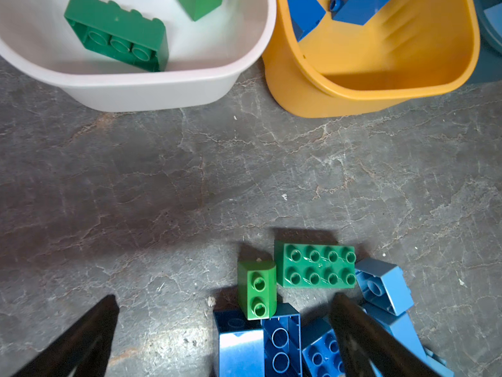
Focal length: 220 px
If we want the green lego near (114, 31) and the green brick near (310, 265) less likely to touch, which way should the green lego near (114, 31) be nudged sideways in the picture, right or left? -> left
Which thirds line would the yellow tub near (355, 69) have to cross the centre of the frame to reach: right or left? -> left
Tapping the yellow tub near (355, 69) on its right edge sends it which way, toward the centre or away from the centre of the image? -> toward the centre
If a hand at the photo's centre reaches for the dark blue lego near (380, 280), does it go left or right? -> right
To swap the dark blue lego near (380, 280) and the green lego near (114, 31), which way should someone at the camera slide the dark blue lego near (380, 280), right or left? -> left
